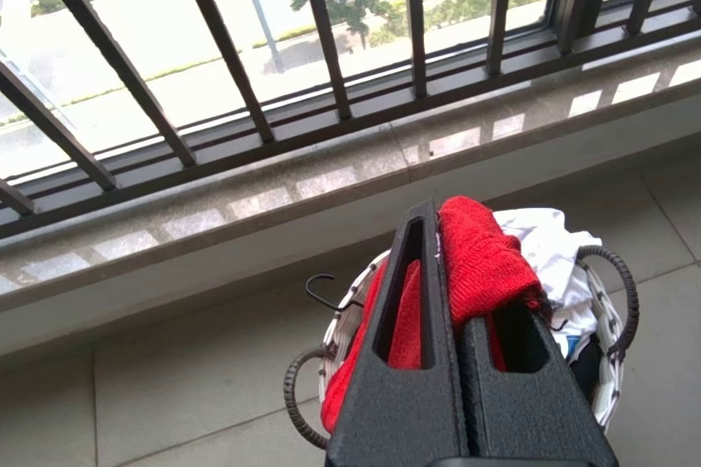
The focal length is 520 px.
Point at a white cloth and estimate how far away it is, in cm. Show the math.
Pixel: (551, 244)
Edge pixels: (537, 208), (596, 328)
Span in pixels = sqrt((596 - 537)**2 + (328 - 208)**2) = 134 px
Actual span ~ 16.6 cm
Distance from the camera = focal length * actual span / span in pixels = 520 * 16.6 / 134 = 64.4 cm
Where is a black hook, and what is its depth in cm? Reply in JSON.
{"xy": [322, 276], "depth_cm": 102.0}
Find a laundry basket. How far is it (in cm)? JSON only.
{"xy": [596, 367], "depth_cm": 61.7}
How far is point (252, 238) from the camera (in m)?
0.852
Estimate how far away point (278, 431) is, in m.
0.917
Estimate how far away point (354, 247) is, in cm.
100.0
